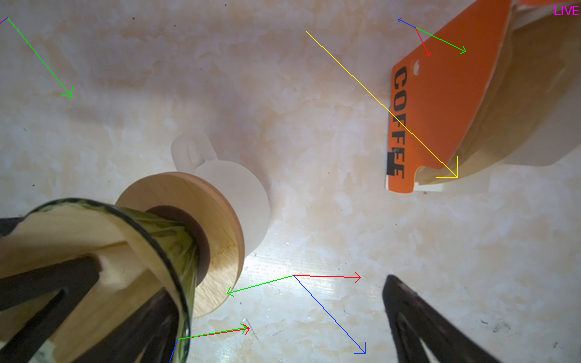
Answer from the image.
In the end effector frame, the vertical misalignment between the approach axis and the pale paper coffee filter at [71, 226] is 25 mm up.
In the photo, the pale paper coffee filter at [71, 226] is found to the left of the gripper.
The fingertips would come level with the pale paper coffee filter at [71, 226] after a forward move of 12 mm.
